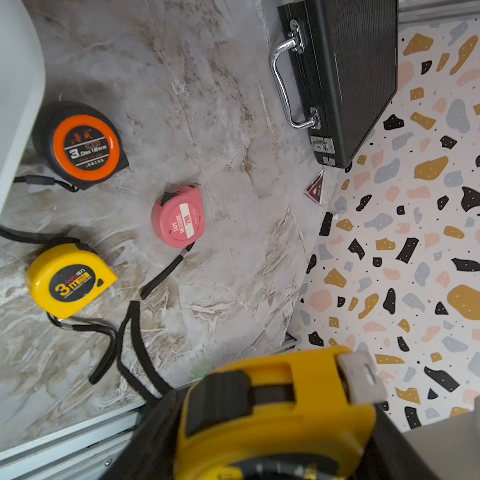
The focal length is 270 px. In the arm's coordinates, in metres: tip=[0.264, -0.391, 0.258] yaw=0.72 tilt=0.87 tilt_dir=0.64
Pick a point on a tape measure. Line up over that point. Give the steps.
Tape measure: at (77, 139)
Where the gripper would land: (52, 216)
Offset right in the picture ≈ 0.026 m
Offset up in the picture ≈ 0.058 m
Picture right, in the arm's axes = (cos(yaw), sin(yaw)) = (cos(0.72), sin(0.72)) = (0.752, 0.659)
Picture up, in the arm's axes = (-sin(yaw), cos(yaw)) = (-0.659, 0.752)
Move = offset right * picture right + offset up * picture up = 0.026 * (0.752, 0.659) + 0.058 * (-0.659, 0.752) = (-0.019, 0.061) m
Target = tip + move = (0.264, -0.391) + (-0.019, 0.061) = (0.245, -0.330) m
Distance to move = sqrt((-0.019)^2 + 0.061^2) = 0.064 m
Lined up to begin with (within 0.02 m)? 0.064 >= 0.02, so no
